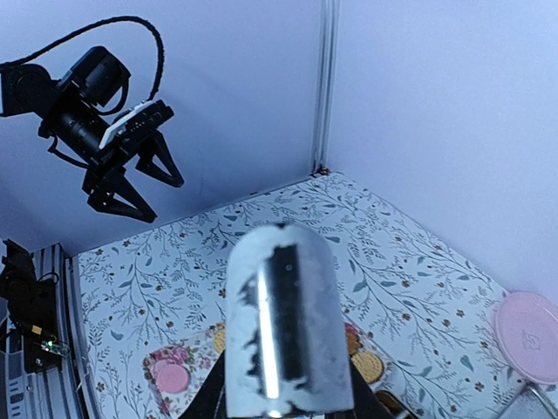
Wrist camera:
What is the depth value of pixel (x=452, y=292)?
A. 47.0 cm B. 31.3 cm
A. 47.0 cm
Compute the norm of the vector from pixel (x=343, y=391) to pixel (x=37, y=101).
A. 38.7 cm B. 78.6 cm
A. 38.7 cm
the depth at pixel (x=198, y=48)?
A. 52.8 cm B. 78.1 cm
A. 52.8 cm
Depth to pixel (x=37, y=101), please.
A. 37.0 cm B. 24.8 cm
B. 24.8 cm
How far is pixel (x=406, y=280) located from pixel (x=408, y=398)?
A. 46.5 cm B. 95.1 cm C. 22.7 cm D. 11.1 cm
C. 22.7 cm
From the camera's point of view, is pixel (x=343, y=391) more than 4 cm away?
A. Yes B. No
A. Yes
How far off is pixel (x=78, y=174) from whoever took this picture?
A. 27.8 cm B. 51.4 cm
B. 51.4 cm
